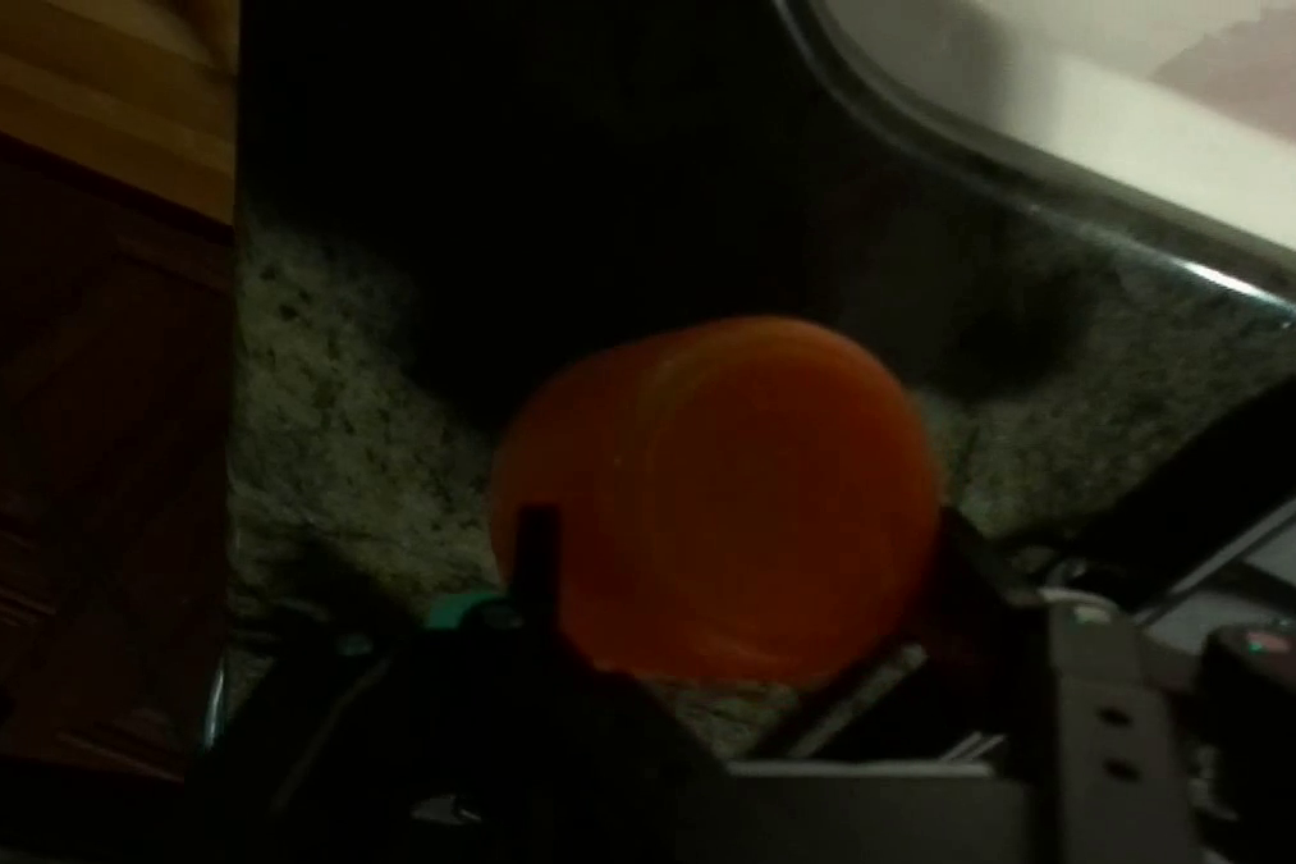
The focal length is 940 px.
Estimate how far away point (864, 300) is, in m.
0.218
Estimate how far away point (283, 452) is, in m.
0.308
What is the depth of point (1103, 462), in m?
0.230
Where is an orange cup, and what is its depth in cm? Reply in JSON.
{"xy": [720, 446], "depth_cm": 13.6}
